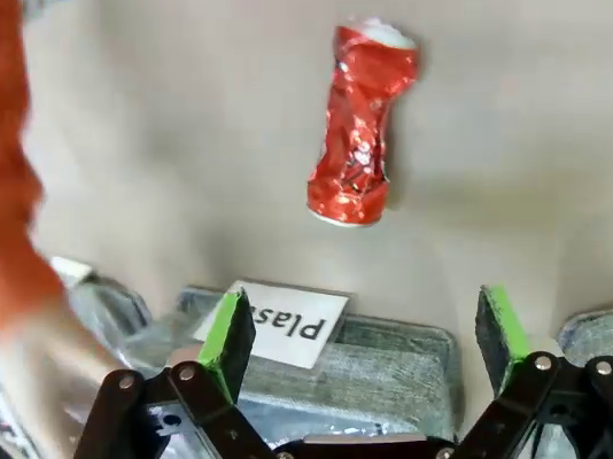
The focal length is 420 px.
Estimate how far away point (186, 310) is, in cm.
37.2
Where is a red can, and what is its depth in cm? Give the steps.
Location: (356, 138)
Edges: (345, 225), (382, 23)
Span in pixels = √((382 - 345)² + (225 - 23)²) = 205 px
True span ≈ 12.9 cm
Distance from the camera = focal length · true span / span in pixels = 420 · 12.9 / 205 = 26.4 cm
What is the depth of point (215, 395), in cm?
8.7
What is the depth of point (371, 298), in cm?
32.2
